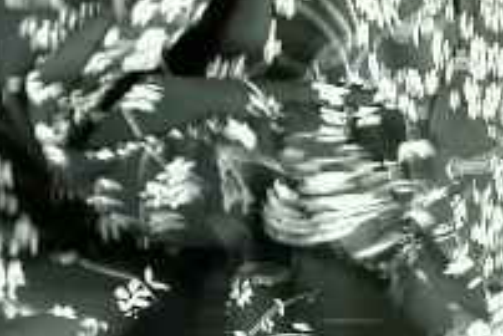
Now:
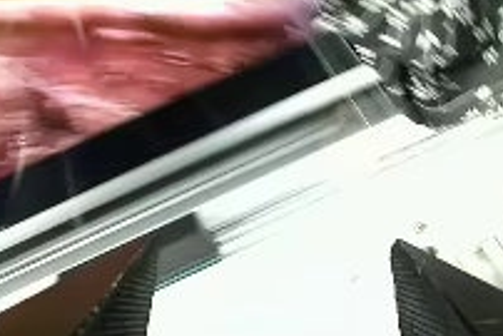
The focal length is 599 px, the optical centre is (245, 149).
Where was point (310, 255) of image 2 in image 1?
out of view
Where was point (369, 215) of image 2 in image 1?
out of view
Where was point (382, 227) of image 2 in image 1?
out of view
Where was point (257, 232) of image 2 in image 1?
out of view
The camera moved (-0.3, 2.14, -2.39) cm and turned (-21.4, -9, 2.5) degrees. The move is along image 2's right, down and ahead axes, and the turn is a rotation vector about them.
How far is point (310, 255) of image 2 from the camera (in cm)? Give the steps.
Same point in image 1: out of view, so can't triangulate
Depth by eye ≈ 42.4 cm
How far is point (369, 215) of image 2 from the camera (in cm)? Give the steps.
Same point in image 1: out of view, so can't triangulate
Depth by eye ≈ 41.5 cm
